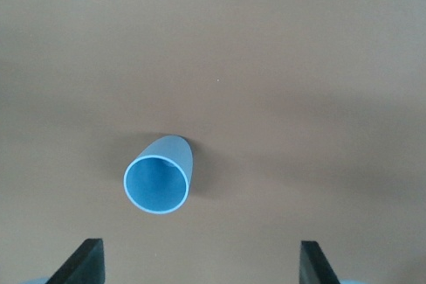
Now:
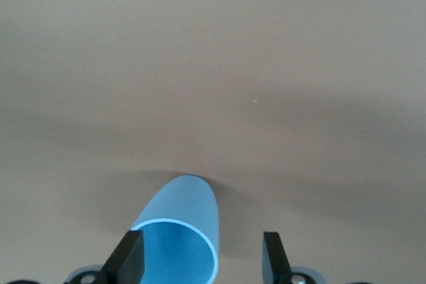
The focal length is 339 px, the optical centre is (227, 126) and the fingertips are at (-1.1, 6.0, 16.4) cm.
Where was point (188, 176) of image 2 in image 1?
[172, 136]
